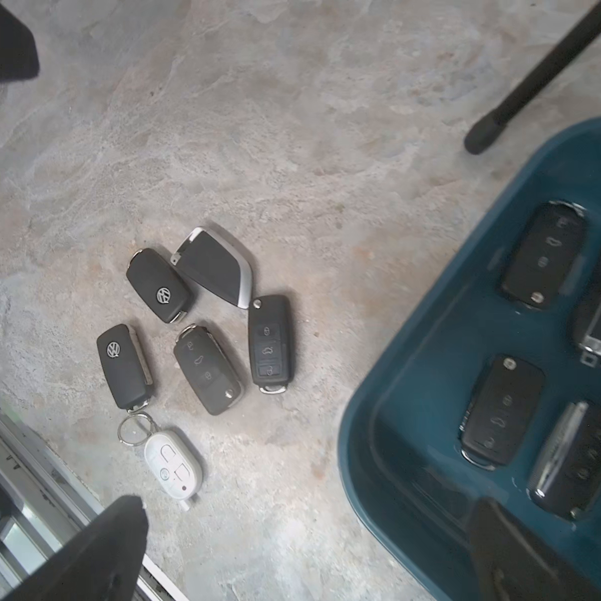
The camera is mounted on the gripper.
Input: To drag a cursor across this photo from the black plastic car key at column 543, row 257 to the white remote at column 169, row 458, which way would you move the mouse, left or right?
Output: left
Input: If this photo were mirrored left-to-right, would the black plastic car key at column 543, row 257 then appear to the left of the white remote at column 169, row 458?
Output: yes
Input: If the image were rotated a full 360 degrees, which side would the three-button car key at column 506, row 393 be on, right or left?
Output: right
